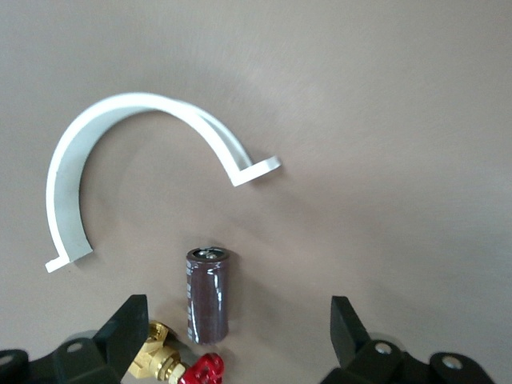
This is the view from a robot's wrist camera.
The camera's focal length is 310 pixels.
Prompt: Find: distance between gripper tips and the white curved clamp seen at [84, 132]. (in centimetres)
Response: I'd put it at 16.7 cm.

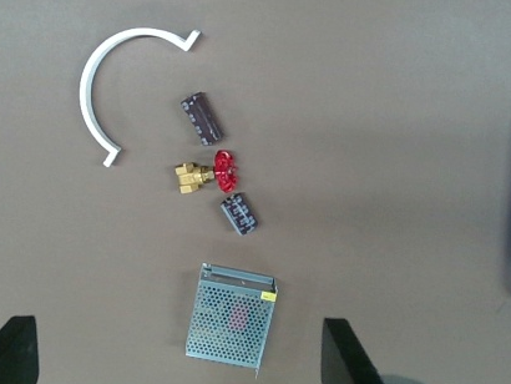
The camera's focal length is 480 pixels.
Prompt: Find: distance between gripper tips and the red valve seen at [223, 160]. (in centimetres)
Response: I'd put it at 42.0 cm.

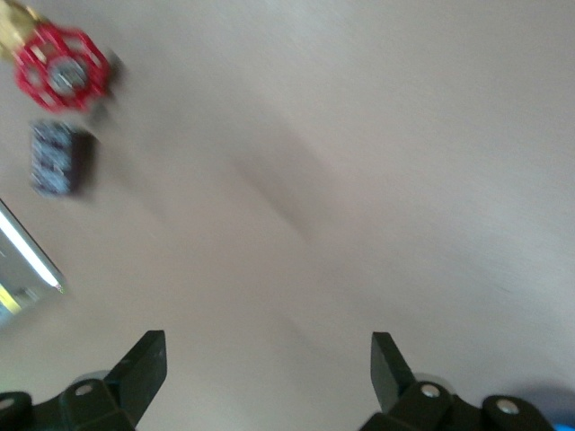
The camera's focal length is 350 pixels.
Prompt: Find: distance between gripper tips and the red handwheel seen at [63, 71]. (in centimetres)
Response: I'd put it at 19.6 cm.

